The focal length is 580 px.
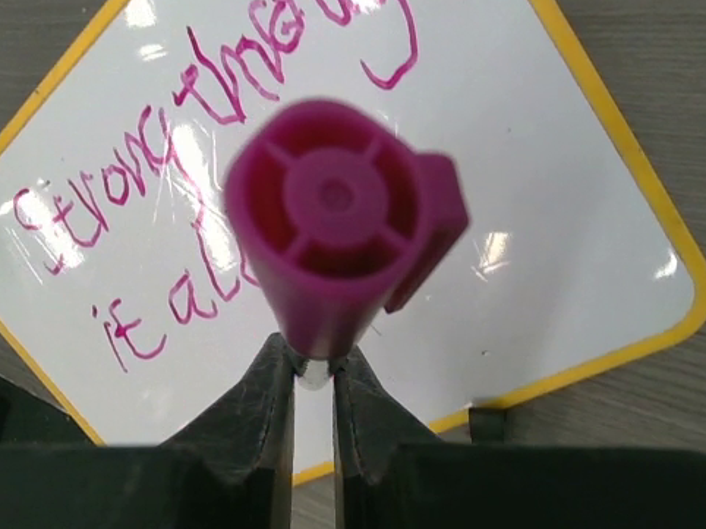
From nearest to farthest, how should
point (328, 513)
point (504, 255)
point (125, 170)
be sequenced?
point (504, 255) → point (125, 170) → point (328, 513)

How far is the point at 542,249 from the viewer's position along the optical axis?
198 millimetres

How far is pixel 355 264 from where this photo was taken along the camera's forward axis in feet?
0.17

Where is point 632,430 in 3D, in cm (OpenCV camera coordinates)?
(11.3, 6.7, 23.4)

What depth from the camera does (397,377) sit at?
235 mm

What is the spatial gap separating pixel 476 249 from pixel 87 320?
0.19m

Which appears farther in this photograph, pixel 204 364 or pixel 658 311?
pixel 204 364

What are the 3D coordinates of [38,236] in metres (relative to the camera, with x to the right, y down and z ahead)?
(-0.148, -0.013, 0.262)

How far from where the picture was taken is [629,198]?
0.605 feet

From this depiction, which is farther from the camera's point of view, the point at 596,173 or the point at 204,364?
the point at 204,364

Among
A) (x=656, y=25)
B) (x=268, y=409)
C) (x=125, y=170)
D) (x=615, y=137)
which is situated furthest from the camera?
(x=656, y=25)

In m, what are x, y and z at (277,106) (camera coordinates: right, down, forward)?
(-0.027, -0.056, 0.203)

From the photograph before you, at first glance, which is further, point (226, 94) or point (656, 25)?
point (656, 25)

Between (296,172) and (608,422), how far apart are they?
0.752 feet

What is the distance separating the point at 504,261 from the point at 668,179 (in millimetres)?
95

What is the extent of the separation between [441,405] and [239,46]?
0.16m

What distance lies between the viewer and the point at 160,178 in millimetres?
229

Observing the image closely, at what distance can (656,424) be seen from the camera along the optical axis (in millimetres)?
231

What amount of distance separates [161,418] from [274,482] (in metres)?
0.23

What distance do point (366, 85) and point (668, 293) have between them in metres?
0.12

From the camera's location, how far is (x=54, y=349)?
0.950 feet

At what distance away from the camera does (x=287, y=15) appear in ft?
0.62

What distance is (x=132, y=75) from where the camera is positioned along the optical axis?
0.21 m
